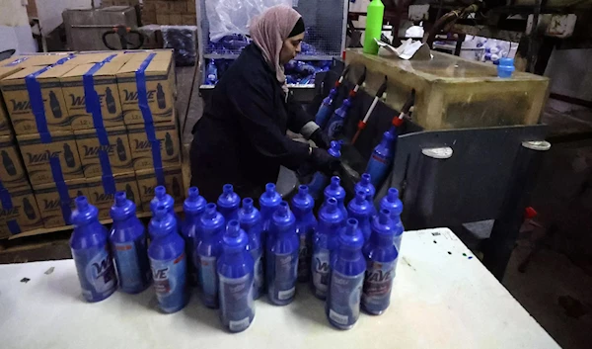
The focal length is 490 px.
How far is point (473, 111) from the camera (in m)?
1.822
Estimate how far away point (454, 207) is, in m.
1.917
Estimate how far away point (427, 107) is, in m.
1.782
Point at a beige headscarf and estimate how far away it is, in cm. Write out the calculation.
Pixel: (274, 36)
Edge pixels: (274, 6), (283, 90)
Size in pixels = sqrt((283 - 274)**2 + (90 - 6)**2) = 84 px
Physical size ~ 35.6 cm
Depth = focal length * physical size / size in pixels = 490 * 35.6 / 84 = 207.7 cm
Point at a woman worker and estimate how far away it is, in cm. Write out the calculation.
Pixel: (256, 116)
Edge pixels: (236, 191), (289, 7)
Size in pixels = sqrt((289 - 236)**2 + (191 - 7)**2) = 191 px
Physical size ~ 83.3 cm
Depth = focal length * physical size / size in pixels = 490 * 83.3 / 191 = 213.7 cm
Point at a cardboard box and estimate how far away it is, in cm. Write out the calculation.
Pixel: (153, 87)
Edge pixels: (143, 123), (153, 51)
Size in pixels = sqrt((153 - 143)**2 + (123 - 51)**2) = 73 px
Physical size ~ 40.0 cm
Depth = focal length * physical size / size in pixels = 490 * 40.0 / 73 = 268.5 cm
